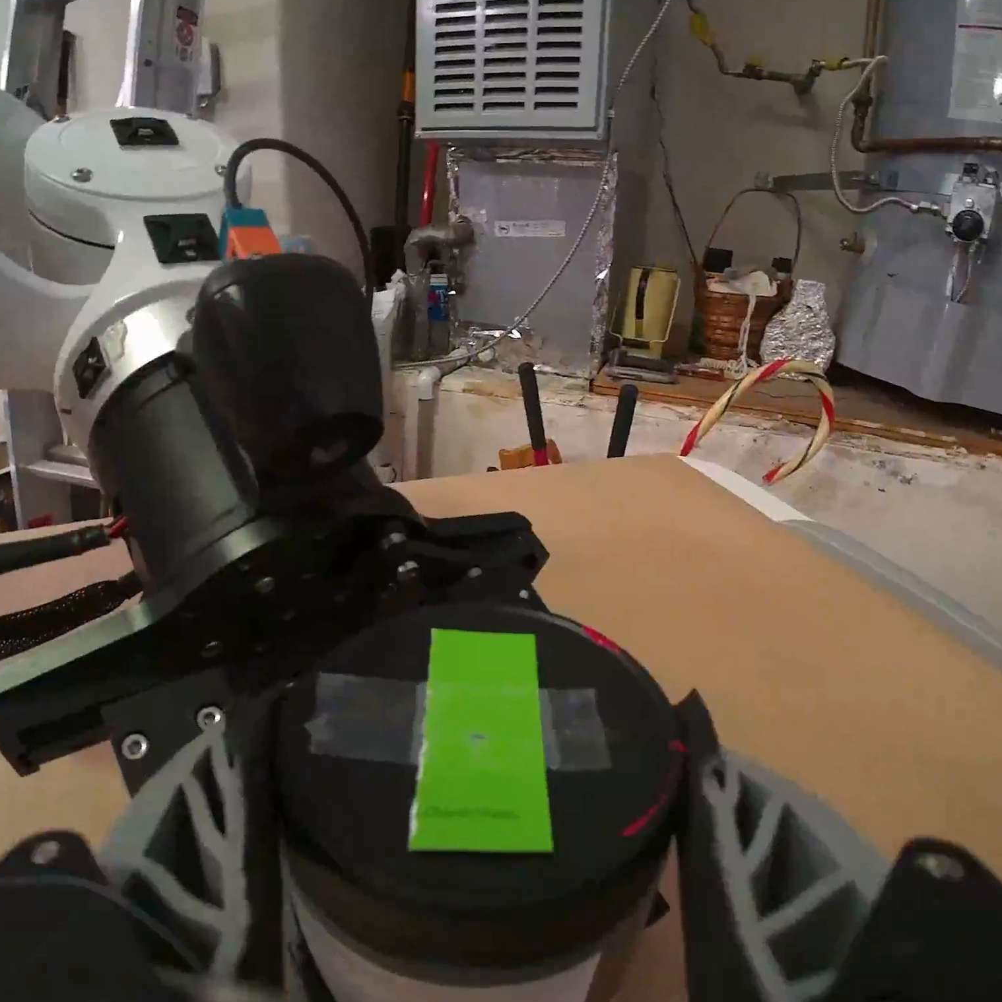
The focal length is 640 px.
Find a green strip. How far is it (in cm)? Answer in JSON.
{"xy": [480, 799], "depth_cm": 9.5}
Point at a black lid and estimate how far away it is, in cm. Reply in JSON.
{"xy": [463, 907], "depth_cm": 8.2}
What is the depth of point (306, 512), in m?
0.137
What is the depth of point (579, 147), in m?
1.159
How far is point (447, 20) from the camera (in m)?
1.027
